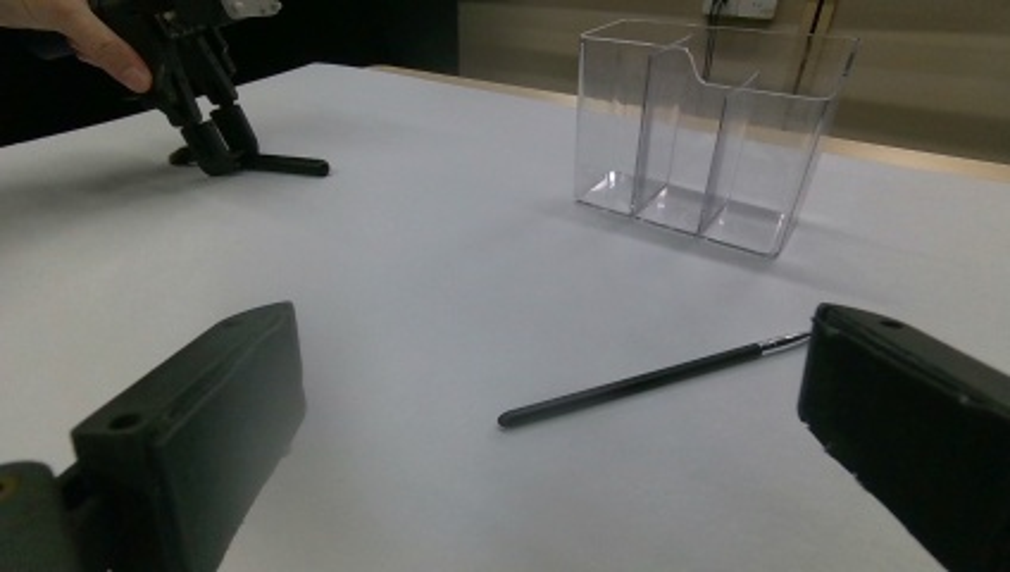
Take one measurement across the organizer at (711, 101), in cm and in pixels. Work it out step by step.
Real size ≈ 12.5 cm
Edge pixels: (578, 126), (818, 148)
Size in pixels = √((818 - 578)² + (148 - 126)²) = 241 px
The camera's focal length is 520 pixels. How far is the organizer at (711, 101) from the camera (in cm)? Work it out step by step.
Distance from the camera = focal length × real size / size in pixels = 520 × 12.5 / 241 = 27.0 cm
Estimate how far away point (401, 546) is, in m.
0.16
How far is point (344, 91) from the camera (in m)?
0.56
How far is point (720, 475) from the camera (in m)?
0.17
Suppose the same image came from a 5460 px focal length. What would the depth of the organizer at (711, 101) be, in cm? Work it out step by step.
Distance from the camera = focal length × real size / size in pixels = 5460 × 12.5 / 241 = 283.2 cm
